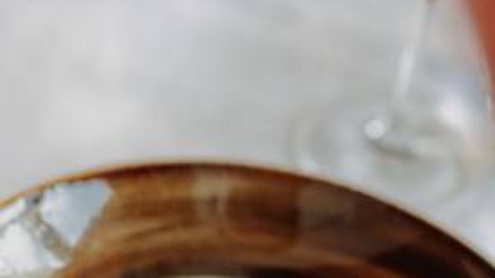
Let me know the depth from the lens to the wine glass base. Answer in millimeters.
965 mm
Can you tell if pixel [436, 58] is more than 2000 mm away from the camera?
no
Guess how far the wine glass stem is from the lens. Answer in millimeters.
964 mm
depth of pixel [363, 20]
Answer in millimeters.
1048 mm
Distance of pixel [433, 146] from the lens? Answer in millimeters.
980 mm
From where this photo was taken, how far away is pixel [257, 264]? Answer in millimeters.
818 mm
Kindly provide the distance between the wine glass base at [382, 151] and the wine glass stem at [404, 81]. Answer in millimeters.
34 mm
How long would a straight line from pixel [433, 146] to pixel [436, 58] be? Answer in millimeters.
85 mm
